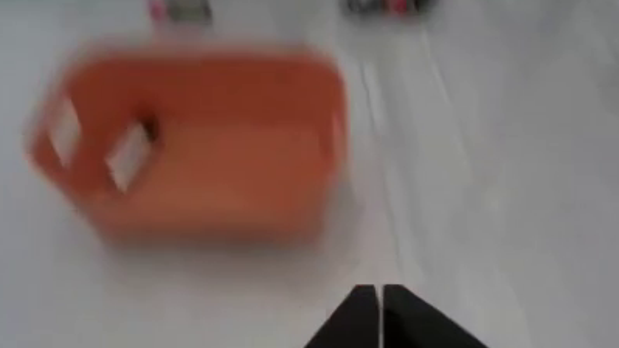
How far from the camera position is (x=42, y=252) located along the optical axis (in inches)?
10.67

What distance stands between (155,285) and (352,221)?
112mm

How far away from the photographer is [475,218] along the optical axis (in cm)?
28.8

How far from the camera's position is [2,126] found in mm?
333

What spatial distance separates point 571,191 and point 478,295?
10.2 centimetres

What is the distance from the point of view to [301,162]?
30.9 cm

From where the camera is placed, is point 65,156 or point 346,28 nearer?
point 65,156

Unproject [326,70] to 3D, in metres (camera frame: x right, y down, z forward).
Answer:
(0.010, -0.055, 0.280)

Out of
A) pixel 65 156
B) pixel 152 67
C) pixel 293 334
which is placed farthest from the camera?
pixel 152 67

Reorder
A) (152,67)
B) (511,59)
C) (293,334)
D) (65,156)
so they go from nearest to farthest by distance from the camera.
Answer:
(293,334), (65,156), (152,67), (511,59)

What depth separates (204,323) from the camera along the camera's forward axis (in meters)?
0.243

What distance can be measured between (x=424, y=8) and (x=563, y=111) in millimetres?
145

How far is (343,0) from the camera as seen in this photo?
42.8 centimetres

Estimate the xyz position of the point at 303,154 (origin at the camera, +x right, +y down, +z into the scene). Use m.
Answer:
(-0.003, -0.011, 0.311)

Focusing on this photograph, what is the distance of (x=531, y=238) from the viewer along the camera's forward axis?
279 mm

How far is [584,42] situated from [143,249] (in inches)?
14.46

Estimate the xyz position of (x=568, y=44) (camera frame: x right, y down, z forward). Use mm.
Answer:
(207, -103, 402)

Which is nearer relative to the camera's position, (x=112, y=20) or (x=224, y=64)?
(x=224, y=64)

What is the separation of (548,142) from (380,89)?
0.119m

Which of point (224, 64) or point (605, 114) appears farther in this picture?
point (605, 114)

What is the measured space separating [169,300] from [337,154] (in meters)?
0.112

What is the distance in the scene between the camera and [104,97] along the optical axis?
11.66 inches

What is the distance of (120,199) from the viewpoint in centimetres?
28.8
